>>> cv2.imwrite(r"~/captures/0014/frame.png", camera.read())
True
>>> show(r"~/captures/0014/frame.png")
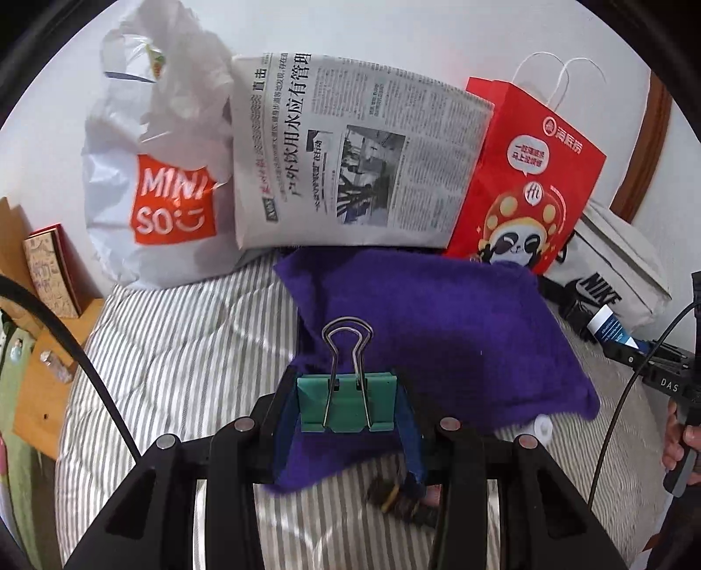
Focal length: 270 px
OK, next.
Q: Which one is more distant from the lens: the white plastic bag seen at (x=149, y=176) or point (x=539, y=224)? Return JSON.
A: {"value": "point (x=539, y=224)"}
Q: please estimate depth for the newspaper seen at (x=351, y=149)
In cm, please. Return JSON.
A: {"value_cm": 23.2}
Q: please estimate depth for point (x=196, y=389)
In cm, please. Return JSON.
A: {"value_cm": 20.0}
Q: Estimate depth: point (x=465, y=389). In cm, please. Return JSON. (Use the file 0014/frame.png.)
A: {"value_cm": 23.6}
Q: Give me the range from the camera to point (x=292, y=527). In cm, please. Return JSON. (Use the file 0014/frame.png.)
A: {"value_cm": 14.0}
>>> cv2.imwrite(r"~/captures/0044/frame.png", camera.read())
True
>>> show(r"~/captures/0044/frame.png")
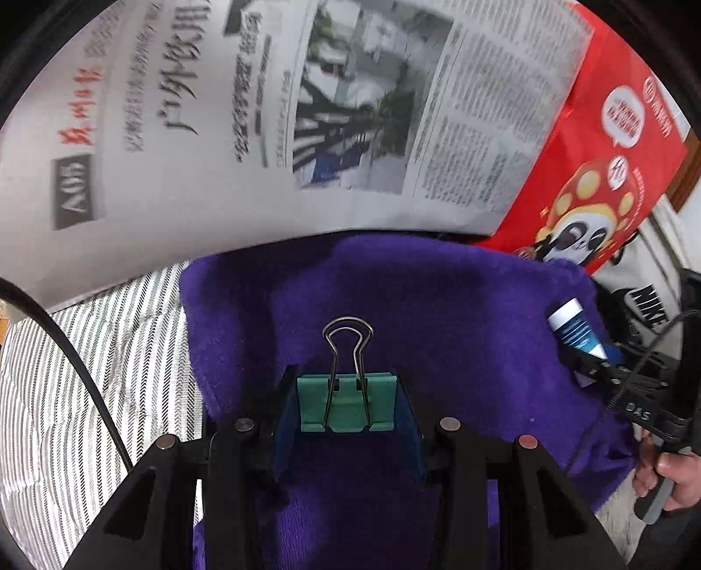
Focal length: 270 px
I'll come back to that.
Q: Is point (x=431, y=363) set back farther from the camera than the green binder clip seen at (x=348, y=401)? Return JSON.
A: {"value": true}
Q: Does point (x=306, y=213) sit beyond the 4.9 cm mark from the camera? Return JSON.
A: {"value": true}
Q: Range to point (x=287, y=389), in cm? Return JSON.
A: {"value_cm": 9.6}
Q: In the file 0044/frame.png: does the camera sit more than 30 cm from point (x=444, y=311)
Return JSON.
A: {"value": false}
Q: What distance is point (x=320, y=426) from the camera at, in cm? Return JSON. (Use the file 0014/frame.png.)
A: {"value_cm": 11.0}
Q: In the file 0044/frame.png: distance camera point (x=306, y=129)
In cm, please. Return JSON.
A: {"value_cm": 9.7}
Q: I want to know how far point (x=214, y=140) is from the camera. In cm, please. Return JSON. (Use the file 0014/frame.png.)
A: {"value_cm": 15.3}
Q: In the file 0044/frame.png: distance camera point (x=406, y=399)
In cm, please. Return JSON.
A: {"value_cm": 8.9}
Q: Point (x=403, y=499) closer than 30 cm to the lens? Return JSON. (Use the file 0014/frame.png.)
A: {"value": true}
